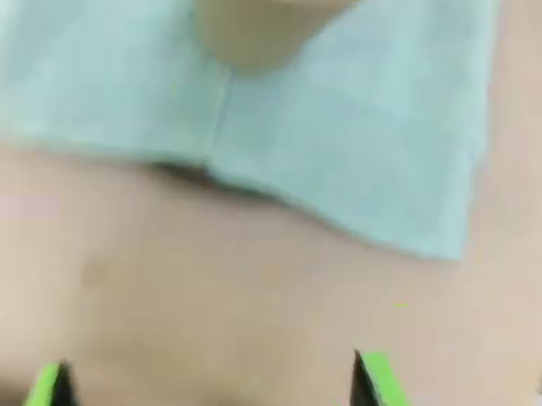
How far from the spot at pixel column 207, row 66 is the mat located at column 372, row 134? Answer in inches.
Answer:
4.3 inches
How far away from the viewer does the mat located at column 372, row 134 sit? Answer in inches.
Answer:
12.3 inches
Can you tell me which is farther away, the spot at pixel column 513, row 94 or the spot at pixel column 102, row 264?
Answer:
the spot at pixel column 513, row 94
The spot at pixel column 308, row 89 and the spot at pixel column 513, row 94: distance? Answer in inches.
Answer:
6.5 inches
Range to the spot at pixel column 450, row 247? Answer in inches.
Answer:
13.1 inches
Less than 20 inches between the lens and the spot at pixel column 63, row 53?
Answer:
yes
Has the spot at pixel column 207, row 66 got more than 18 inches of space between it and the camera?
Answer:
no
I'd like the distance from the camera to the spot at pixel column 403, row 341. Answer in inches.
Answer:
13.2 inches
